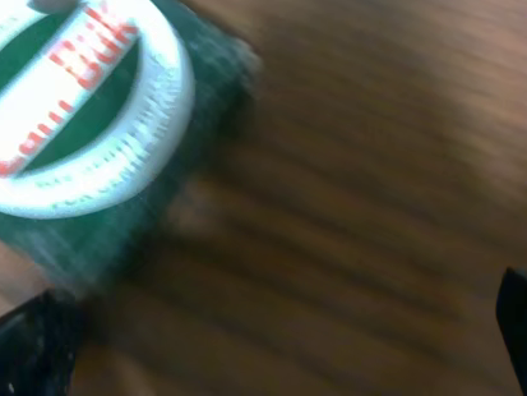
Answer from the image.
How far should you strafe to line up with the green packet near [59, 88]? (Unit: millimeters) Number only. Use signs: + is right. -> -45
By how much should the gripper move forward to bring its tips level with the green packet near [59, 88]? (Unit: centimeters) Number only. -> 1.3
